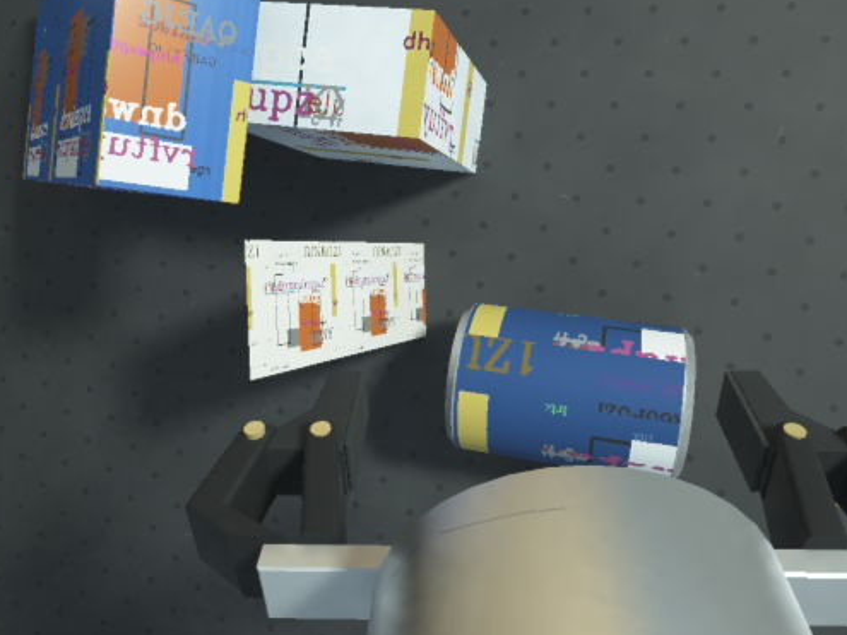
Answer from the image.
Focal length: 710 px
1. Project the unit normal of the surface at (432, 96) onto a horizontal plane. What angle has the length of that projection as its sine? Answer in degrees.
about 89°
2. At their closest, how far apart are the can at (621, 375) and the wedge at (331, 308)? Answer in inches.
about 1 in
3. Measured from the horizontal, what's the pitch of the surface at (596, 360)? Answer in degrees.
about 34°
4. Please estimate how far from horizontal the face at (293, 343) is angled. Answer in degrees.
about 78°
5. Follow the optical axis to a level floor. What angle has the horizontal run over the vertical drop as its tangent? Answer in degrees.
about 16°
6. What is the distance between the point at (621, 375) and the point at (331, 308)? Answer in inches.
about 5 in
